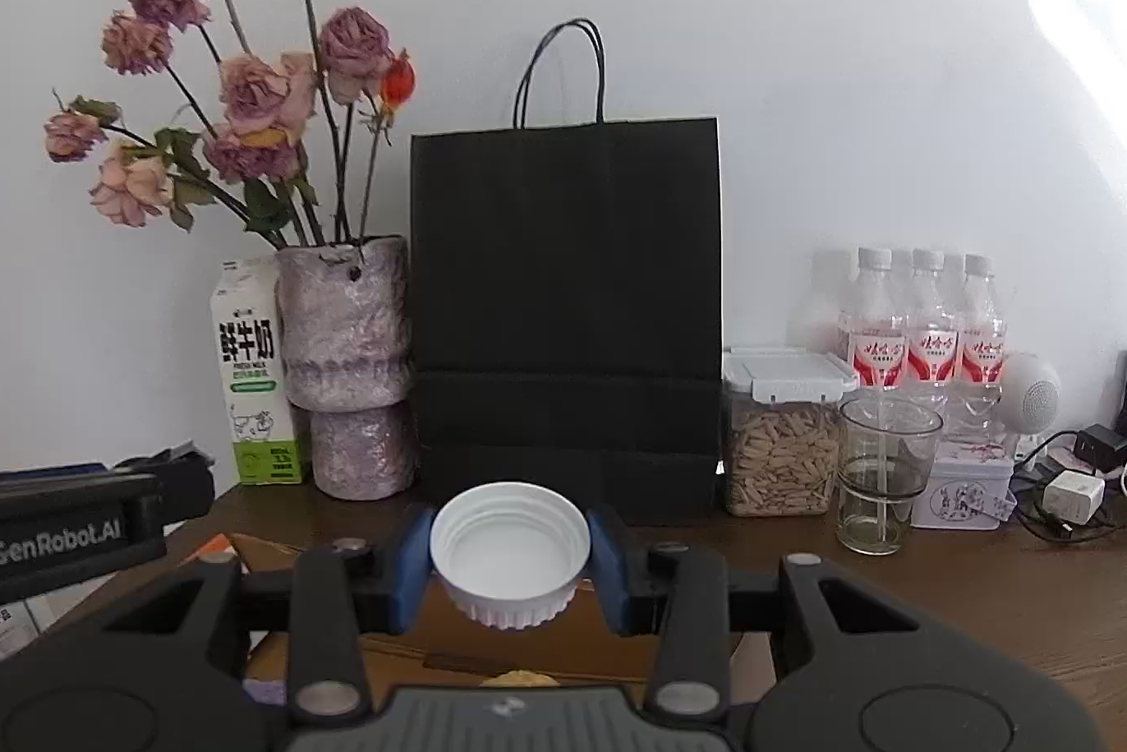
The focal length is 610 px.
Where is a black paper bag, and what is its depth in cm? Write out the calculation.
Pixel: (565, 307)
Endpoints: (412, 270), (720, 270)
Size in the image = 720 - 412 = 308 px
Real size ~ 24.6 cm
Depth = focal length * real size / size in the image = 610 * 24.6 / 308 = 48.7 cm
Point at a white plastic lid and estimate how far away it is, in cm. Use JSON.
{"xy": [510, 554], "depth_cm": 12.9}
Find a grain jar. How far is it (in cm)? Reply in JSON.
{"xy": [781, 431], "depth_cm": 46.0}
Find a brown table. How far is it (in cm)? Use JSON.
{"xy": [1003, 611], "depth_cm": 30.0}
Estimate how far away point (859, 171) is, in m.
0.487
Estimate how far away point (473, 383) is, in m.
0.507
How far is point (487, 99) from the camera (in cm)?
54.7
